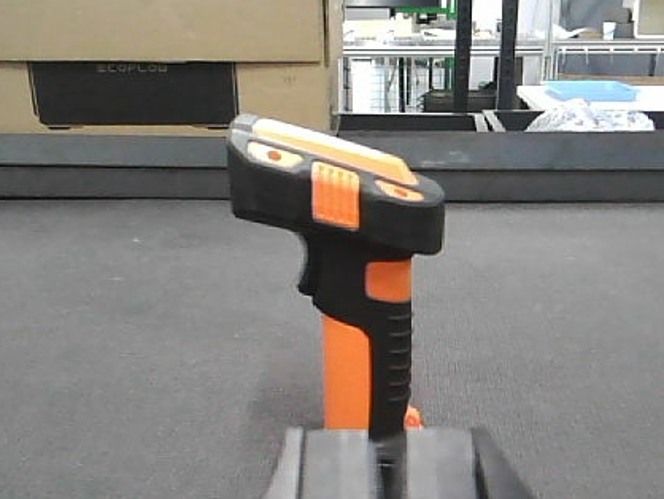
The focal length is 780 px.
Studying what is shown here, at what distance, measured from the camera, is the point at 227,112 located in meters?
1.00

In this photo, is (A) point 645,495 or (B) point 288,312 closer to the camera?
(A) point 645,495

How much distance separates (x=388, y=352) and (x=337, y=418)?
4.5 centimetres

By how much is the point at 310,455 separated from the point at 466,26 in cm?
195.6

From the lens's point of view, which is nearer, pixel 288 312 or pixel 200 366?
pixel 200 366

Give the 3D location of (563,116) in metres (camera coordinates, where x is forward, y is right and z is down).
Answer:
(1.625, 0.481, -0.276)

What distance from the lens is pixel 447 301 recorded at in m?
0.65

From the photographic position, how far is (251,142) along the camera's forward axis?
0.35m

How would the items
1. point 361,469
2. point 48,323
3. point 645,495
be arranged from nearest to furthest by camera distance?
1. point 361,469
2. point 645,495
3. point 48,323

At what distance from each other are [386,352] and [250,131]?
0.12 metres

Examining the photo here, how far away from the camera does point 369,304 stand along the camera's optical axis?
1.210 ft

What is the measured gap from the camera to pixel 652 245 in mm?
770

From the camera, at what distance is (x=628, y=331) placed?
22.60 inches

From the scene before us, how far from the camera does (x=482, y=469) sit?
10.1 centimetres

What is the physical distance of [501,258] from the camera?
0.75m

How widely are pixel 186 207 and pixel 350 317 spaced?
2.036 ft

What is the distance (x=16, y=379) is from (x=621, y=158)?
0.70 metres

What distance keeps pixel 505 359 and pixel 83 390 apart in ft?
0.91

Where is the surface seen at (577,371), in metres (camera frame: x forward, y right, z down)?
(0.515, 0.164, 0.081)

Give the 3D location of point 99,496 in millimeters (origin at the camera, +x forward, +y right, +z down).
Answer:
(404, -116, 124)

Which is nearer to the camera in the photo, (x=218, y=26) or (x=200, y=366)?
(x=200, y=366)

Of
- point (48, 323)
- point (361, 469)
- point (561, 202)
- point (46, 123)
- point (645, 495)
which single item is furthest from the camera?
point (46, 123)

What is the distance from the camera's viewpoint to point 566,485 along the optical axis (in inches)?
15.51
